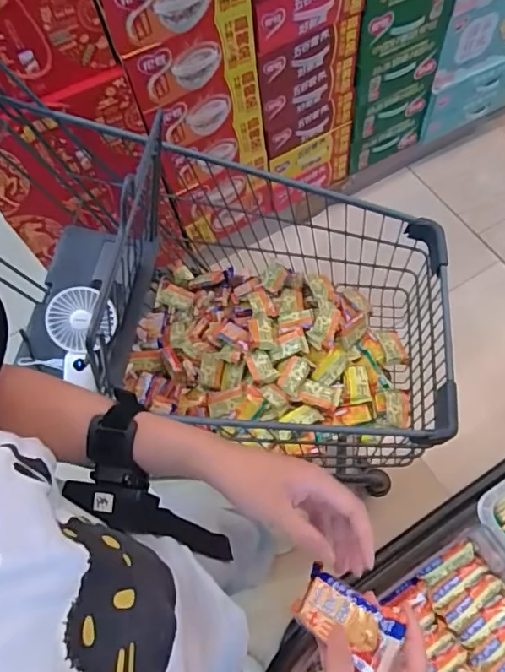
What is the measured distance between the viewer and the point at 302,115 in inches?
50.12

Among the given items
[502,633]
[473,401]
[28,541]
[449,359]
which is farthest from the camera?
[473,401]

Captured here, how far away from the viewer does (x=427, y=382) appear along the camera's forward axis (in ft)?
2.58

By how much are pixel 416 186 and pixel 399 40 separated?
1.628 ft

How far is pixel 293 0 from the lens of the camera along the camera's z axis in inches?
40.12

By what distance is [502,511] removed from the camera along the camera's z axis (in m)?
0.49

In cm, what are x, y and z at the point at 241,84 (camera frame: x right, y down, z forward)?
(-1.7, -55.8, 112.7)

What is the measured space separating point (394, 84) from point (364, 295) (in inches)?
28.57

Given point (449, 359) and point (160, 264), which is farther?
point (160, 264)

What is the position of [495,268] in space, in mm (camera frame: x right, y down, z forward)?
(745, -208, 1490)

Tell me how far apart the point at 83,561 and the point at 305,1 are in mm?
1122

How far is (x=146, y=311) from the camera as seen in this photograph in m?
1.04

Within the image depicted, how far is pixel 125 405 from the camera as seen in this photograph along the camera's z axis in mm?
405

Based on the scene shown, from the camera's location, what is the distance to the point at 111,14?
2.879 ft

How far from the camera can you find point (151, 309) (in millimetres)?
1048

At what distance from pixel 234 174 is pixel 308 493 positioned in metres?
1.09

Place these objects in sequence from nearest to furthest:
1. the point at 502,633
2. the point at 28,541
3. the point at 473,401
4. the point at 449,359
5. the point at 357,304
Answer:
the point at 28,541, the point at 502,633, the point at 449,359, the point at 357,304, the point at 473,401

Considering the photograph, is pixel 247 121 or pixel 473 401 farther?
pixel 473 401

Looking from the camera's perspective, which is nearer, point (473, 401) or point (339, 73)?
point (339, 73)

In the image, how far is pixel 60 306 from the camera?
707mm

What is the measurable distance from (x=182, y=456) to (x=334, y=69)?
114.1 cm

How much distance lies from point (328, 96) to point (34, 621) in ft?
4.28

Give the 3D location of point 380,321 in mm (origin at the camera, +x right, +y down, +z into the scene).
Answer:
(260, -30, 999)
